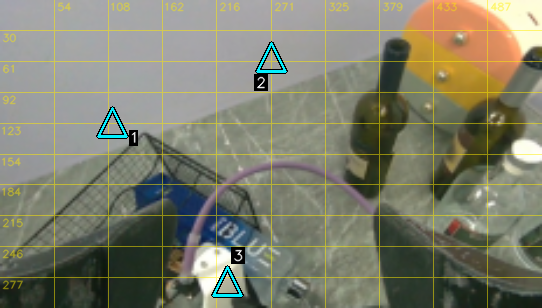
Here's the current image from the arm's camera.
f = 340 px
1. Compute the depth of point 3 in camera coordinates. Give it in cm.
approximately 32.3 cm
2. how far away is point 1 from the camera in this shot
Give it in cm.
approximately 67.0 cm
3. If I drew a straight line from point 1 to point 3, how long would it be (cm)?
approximately 47.2 cm
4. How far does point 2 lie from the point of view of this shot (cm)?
approximately 71.3 cm
